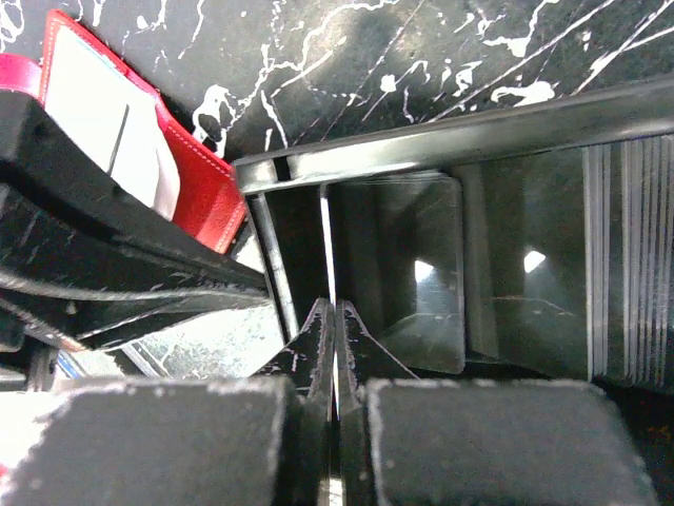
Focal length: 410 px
- 3D dist pixel (x=478, y=351) to pixel (x=600, y=43): 12.4 cm
- pixel (x=387, y=330) camera range: 19.0 cm
- camera depth of pixel (x=654, y=240): 13.7 cm
- farther target (pixel (x=478, y=351), pixel (x=600, y=43)): Pixel (x=478, y=351)
- more distant of pixel (x=353, y=249) / pixel (x=122, y=166): Pixel (x=122, y=166)
- pixel (x=360, y=353) z distance from camera: 9.4 cm
